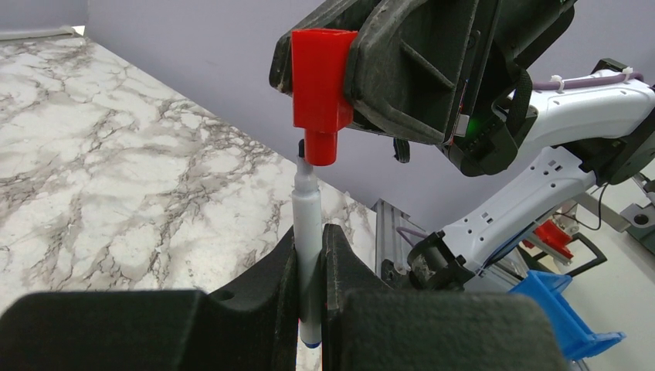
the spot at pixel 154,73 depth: 726mm
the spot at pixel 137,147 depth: 506mm
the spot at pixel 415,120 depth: 116mm
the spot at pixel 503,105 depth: 271mm
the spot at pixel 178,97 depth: 678mm
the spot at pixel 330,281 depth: 83mm
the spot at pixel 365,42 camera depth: 79mm
